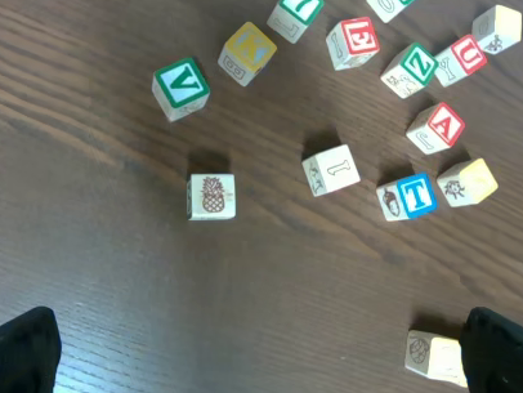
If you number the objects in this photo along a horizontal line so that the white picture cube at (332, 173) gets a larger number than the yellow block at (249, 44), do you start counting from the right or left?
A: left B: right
A
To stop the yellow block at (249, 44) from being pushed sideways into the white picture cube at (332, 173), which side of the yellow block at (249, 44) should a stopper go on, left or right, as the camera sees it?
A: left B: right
B
